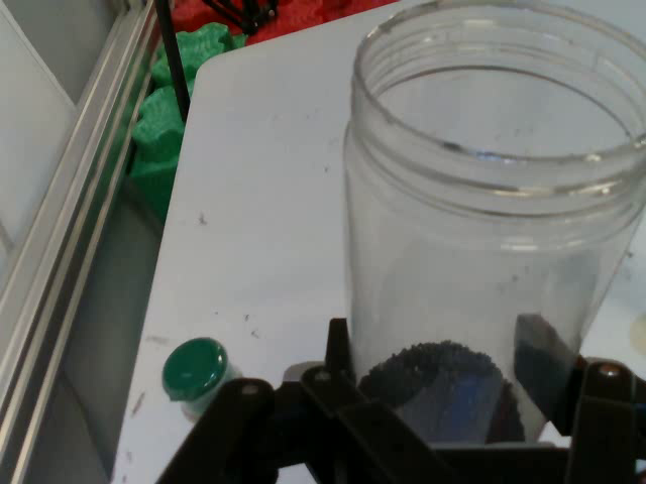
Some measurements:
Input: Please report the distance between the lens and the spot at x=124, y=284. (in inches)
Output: The spot at x=124, y=284 is at a depth of 34.4 inches.
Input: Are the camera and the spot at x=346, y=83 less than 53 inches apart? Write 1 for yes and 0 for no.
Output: 1
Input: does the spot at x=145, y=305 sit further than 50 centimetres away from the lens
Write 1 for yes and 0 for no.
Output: 1
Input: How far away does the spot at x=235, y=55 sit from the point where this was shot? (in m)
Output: Along the camera's viewing axis, the spot at x=235, y=55 is 0.759 metres out.
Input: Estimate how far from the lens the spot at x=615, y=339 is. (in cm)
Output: The z-distance from the camera to the spot at x=615, y=339 is 37.0 centimetres.
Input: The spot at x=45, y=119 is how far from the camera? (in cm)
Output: The distance between the lens and the spot at x=45, y=119 is 77.9 centimetres.
